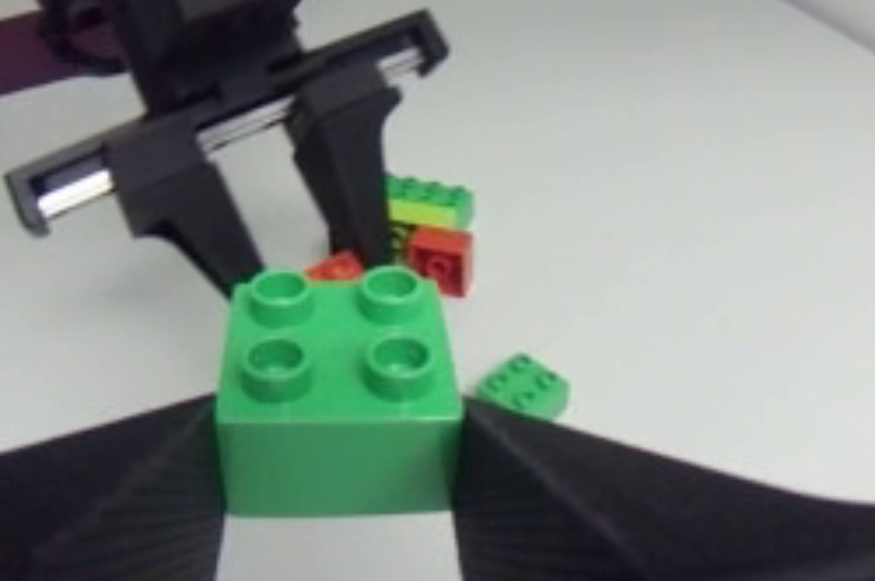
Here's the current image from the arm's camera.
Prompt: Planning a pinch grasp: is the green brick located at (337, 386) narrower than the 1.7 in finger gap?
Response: yes

